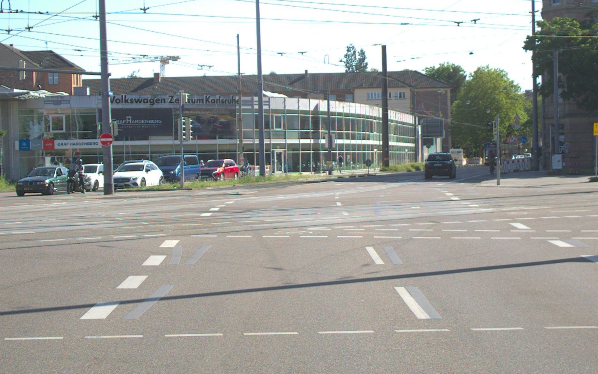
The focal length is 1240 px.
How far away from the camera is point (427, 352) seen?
10.3 m

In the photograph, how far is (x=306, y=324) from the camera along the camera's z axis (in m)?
11.9

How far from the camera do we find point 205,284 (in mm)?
15754

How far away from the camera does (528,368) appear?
31.2ft

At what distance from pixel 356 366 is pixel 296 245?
11.8 meters

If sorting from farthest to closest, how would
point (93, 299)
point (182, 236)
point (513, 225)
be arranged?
point (513, 225)
point (182, 236)
point (93, 299)

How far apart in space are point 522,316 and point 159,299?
413 centimetres

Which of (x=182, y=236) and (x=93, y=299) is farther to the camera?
(x=182, y=236)

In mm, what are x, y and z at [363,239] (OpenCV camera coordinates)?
(1186, 952, 22816)

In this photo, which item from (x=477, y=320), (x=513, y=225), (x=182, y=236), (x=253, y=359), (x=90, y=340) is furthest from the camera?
(x=513, y=225)

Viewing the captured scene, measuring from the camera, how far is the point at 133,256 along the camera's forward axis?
19.4 meters

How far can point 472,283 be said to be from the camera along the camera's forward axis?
1582 centimetres

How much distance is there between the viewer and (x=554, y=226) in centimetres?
2610

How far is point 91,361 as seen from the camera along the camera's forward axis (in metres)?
9.74

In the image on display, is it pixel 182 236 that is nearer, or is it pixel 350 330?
pixel 350 330

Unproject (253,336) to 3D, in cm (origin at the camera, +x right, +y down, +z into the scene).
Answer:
(-40, 133, 1116)

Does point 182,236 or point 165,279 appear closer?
point 165,279

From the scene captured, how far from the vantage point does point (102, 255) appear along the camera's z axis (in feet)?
63.3

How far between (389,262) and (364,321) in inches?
257

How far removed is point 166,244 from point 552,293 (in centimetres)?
865

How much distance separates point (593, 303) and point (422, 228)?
38.4 ft

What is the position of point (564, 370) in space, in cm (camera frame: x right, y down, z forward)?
(201, 138, 945)

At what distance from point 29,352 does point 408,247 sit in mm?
11519
